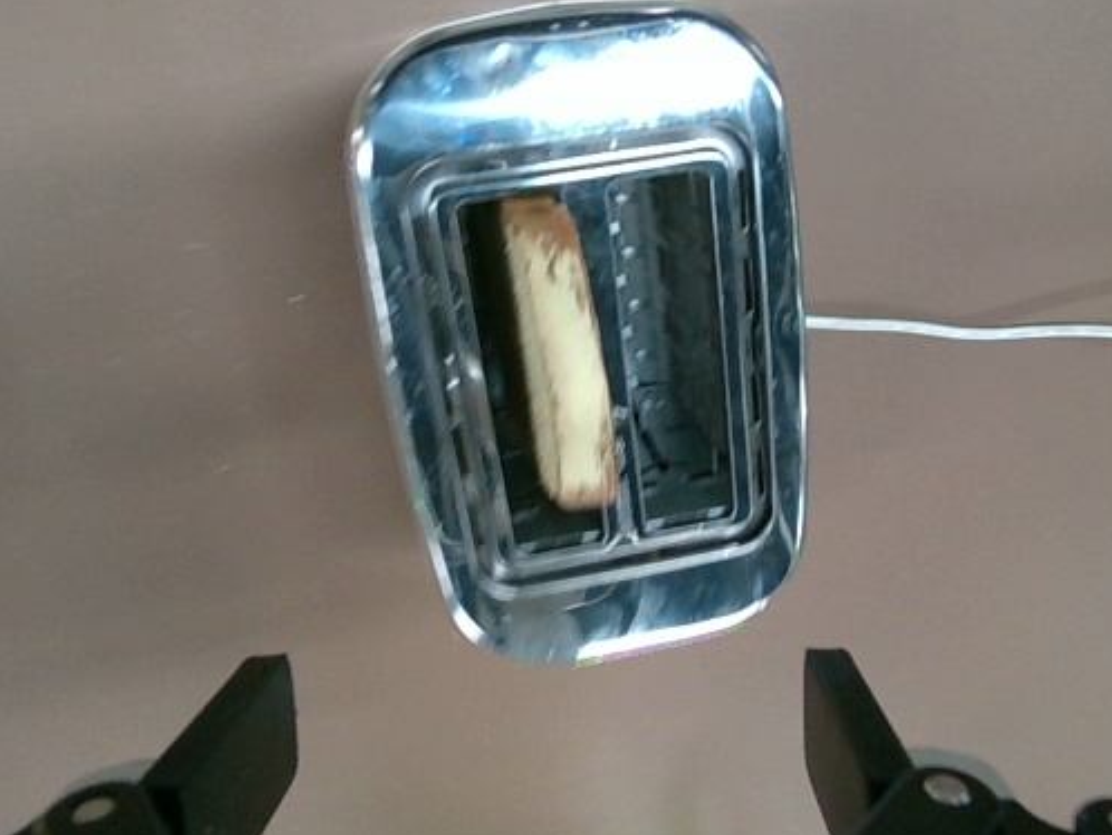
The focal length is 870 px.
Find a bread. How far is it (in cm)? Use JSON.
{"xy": [559, 349], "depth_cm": 29.3}
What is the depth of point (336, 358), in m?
0.473
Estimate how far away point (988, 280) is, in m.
0.515
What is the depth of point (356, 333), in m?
0.471
